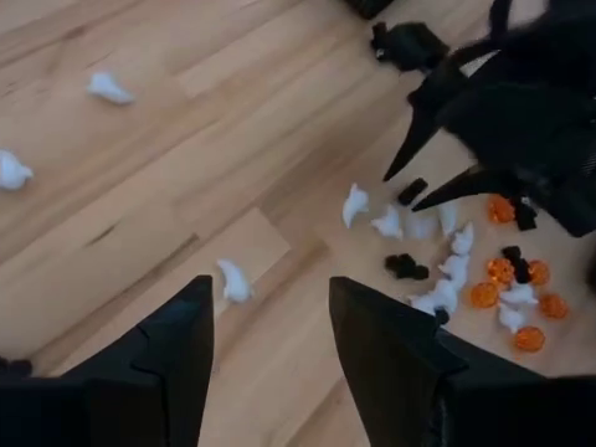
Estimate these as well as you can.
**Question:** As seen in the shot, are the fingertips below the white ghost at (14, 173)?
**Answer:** Yes.

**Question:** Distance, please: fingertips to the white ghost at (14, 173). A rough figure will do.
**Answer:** About 22cm.

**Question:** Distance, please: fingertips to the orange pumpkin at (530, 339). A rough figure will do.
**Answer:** About 34cm.

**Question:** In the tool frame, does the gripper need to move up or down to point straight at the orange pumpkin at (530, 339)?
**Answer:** Down.

